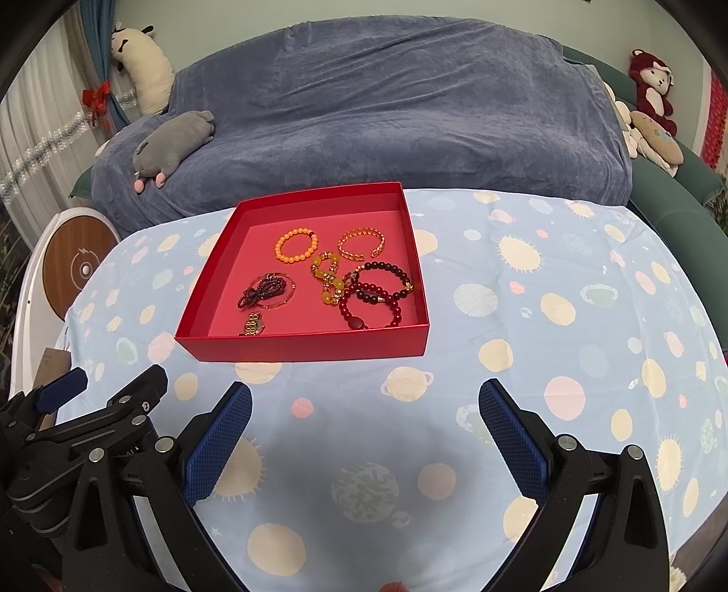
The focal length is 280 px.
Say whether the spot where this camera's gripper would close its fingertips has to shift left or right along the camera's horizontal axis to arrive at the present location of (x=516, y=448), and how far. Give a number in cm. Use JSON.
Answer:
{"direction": "right", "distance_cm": 4.6}

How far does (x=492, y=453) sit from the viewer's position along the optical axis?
18.9 centimetres

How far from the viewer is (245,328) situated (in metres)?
0.29

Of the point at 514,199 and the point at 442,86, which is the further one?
the point at 442,86

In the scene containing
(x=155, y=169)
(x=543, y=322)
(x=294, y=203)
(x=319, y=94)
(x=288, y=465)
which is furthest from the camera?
(x=319, y=94)

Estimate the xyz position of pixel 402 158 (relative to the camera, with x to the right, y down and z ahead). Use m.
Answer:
(0.110, -0.440, 0.755)

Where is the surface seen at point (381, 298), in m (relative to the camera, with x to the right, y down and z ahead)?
(0.016, -0.009, 0.291)

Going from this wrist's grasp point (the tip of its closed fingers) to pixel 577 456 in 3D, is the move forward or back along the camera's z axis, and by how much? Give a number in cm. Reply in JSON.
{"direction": "back", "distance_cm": 7.7}

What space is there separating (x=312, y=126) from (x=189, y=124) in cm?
59.4

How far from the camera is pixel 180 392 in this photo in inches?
9.70

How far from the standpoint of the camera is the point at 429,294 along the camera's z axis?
297 mm

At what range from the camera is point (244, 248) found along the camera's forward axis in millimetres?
378

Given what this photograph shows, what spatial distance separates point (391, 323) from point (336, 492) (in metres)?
0.16

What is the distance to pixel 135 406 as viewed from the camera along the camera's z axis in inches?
3.73

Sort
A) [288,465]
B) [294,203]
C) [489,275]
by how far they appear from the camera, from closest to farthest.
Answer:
1. [288,465]
2. [489,275]
3. [294,203]

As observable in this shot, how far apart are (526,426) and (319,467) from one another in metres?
0.18

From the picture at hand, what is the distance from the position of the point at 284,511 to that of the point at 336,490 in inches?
1.88

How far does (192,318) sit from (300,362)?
0.428 feet

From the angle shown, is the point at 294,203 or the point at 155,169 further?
the point at 155,169

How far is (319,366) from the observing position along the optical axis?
0.841ft

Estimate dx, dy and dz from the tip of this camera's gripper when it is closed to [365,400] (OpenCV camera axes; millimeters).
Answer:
(-1, 43, 103)

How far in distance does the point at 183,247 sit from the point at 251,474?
40.0 cm

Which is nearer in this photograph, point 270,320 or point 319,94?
point 270,320

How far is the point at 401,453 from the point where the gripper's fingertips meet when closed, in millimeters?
110

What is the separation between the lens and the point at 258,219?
0.40 metres

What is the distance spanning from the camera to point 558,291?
0.922 ft

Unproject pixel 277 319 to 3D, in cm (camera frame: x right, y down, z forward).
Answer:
(-9.5, 1.4, 29.6)
